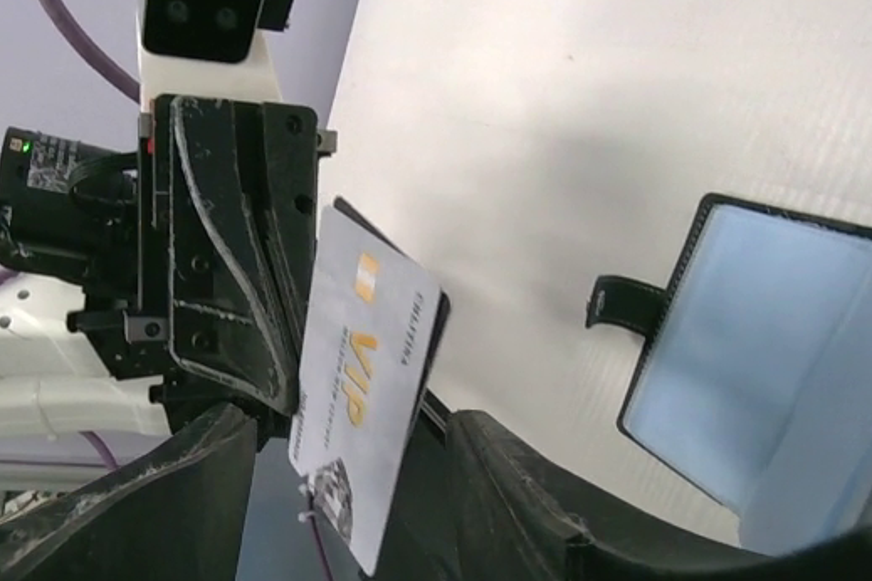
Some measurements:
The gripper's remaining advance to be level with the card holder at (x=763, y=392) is 45 mm.
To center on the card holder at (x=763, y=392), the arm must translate right.
